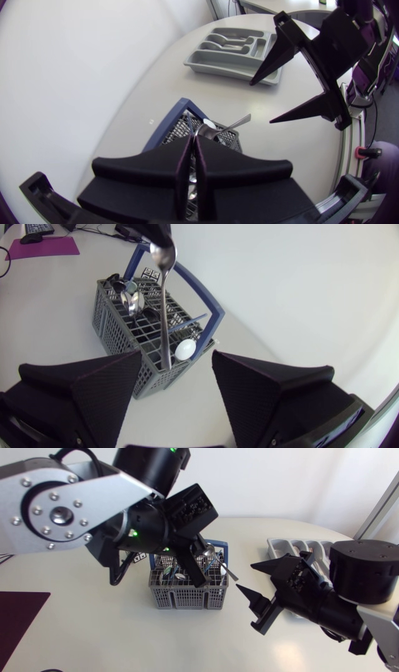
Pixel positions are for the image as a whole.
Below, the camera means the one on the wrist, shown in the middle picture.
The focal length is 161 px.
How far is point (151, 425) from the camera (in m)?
0.231
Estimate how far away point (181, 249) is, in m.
0.906
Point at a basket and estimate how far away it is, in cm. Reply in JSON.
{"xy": [118, 335], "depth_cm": 25.4}
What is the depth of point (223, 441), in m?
0.247
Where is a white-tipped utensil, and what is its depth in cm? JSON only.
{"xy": [185, 349], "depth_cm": 21.9}
